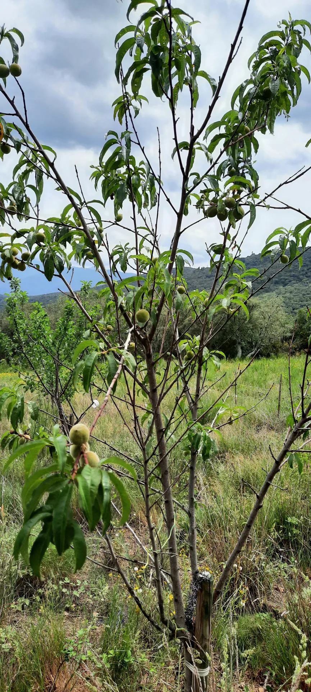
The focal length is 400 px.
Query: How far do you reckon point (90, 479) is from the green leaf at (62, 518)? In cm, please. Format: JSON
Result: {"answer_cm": 7.8}
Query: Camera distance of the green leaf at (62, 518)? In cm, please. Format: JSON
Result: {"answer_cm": 68.1}
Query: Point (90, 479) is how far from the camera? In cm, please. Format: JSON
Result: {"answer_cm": 68.5}
